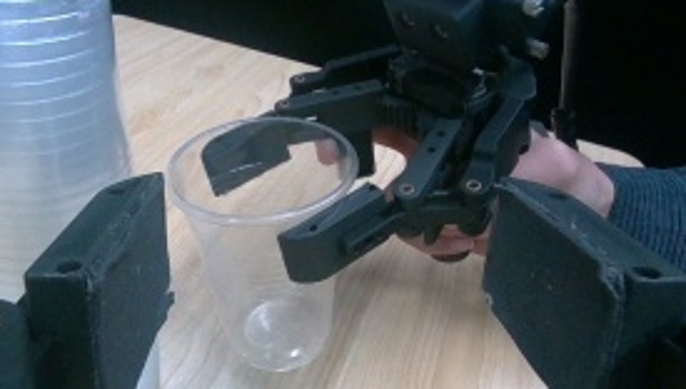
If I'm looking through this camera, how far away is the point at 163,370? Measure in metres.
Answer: approx. 0.253 metres
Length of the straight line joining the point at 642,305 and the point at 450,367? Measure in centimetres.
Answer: approx. 23.0 centimetres
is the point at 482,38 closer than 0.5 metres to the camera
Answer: yes
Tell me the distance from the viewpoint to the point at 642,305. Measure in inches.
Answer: approx. 2.9 inches
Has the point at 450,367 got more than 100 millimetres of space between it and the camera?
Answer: yes
